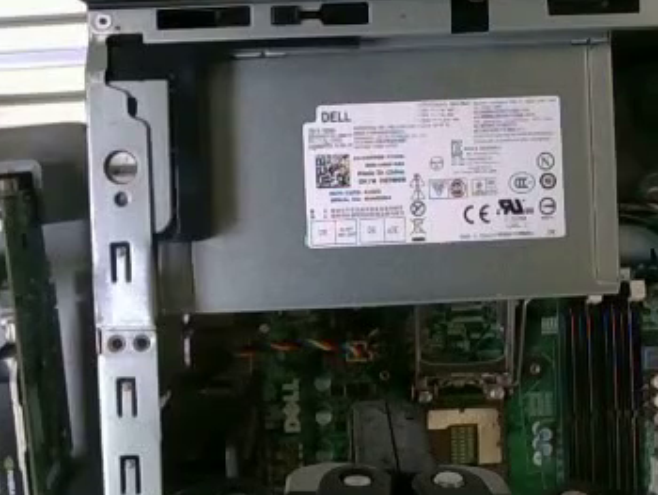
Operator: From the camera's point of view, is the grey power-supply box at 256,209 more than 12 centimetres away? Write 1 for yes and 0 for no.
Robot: 1
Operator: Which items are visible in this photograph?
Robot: Power supply, white label, metal bracket, circuit board, coloured wires, memory slots
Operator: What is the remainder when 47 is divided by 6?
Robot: Five
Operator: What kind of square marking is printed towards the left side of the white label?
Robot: It is a black-and-white matrix code made of small square modules.
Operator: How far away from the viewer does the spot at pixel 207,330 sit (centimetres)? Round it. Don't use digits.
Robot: thirty-seven centimetres
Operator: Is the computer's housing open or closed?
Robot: Open, with internal parts exposed
